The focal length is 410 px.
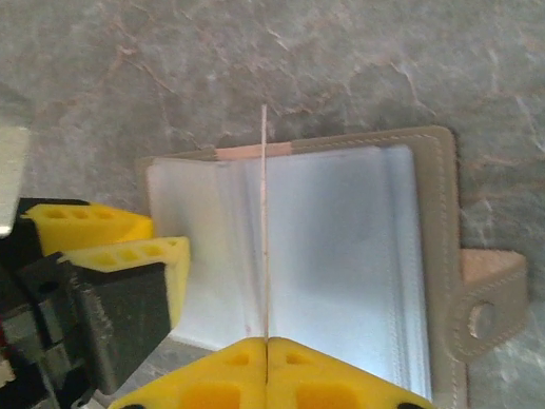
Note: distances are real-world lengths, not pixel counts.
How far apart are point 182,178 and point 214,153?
23 mm

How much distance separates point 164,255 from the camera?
0.573ft

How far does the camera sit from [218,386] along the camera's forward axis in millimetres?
71

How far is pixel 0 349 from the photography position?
12.0 cm

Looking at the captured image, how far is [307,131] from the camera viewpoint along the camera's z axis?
16.1 cm

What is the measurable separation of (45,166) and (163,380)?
262mm

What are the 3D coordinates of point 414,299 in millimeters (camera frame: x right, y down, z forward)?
(51, 34, 147)

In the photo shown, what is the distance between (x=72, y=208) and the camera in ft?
0.62

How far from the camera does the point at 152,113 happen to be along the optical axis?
8.29 inches

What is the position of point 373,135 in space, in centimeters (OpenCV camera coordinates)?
(3.6, -2.4, 14.6)

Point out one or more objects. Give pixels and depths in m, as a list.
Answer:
- grey marbled table [370,38]: 0.140 m
- pale stud [475,318]: 0.138 m
- card holder [442,228]: 0.139 m

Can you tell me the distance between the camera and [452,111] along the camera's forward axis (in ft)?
0.43

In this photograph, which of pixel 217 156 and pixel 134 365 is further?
pixel 217 156

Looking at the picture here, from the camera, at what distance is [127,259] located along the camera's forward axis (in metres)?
0.17

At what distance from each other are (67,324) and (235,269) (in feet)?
0.24

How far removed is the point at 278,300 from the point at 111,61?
15.6 cm

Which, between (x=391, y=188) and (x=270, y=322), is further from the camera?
(x=270, y=322)

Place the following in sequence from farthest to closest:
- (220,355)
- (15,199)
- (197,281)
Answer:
(197,281), (15,199), (220,355)
